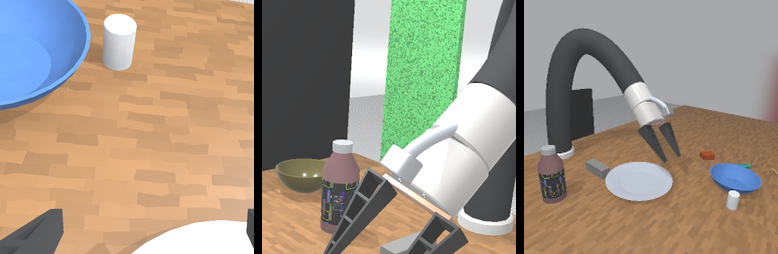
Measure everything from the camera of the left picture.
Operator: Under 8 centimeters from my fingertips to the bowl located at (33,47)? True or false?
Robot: False.
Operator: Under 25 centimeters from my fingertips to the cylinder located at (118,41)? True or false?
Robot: True.
